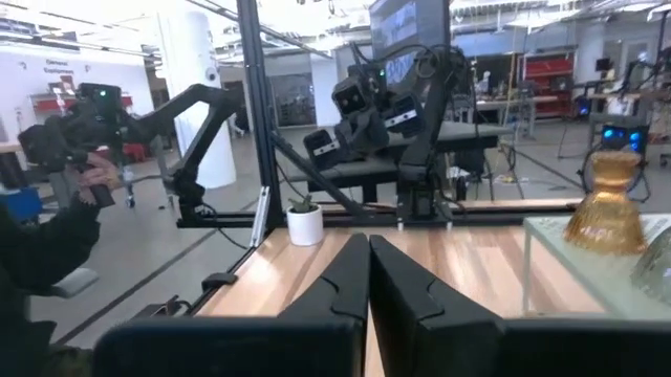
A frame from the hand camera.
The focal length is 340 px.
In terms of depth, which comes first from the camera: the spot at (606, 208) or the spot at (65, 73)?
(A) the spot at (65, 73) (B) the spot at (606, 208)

B

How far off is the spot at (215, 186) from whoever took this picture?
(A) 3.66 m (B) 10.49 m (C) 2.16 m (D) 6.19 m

A

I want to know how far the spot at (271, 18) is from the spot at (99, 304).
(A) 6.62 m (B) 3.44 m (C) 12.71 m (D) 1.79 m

B

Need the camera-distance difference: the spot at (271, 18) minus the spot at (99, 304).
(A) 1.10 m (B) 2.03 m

B

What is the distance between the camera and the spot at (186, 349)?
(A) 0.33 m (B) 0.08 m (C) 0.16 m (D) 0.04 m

D

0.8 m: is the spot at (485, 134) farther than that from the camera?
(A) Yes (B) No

A

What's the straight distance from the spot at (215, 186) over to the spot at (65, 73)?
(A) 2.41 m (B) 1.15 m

A

